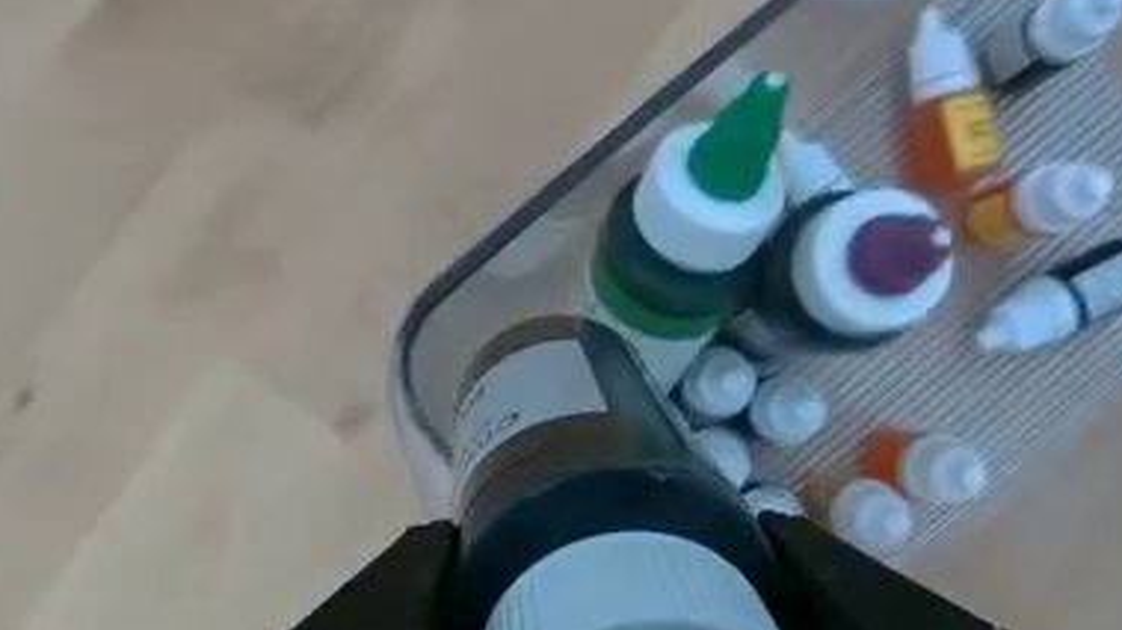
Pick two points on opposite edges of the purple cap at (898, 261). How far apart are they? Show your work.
Physical span ≈ 1.6 cm
Edges: (898, 217), (898, 294)
Span in the image = 294 - 217 = 77 px
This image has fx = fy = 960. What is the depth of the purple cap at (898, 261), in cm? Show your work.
Distance = focal length · physical span / span in the image = 960 · 1.6 / 77 = 19.9 cm
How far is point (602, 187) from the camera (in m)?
0.287
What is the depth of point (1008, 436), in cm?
28.3
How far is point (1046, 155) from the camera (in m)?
0.285
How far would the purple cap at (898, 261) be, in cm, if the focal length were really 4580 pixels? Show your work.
Distance = focal length · physical span / span in the image = 4580 · 1.6 / 77 = 95.2 cm
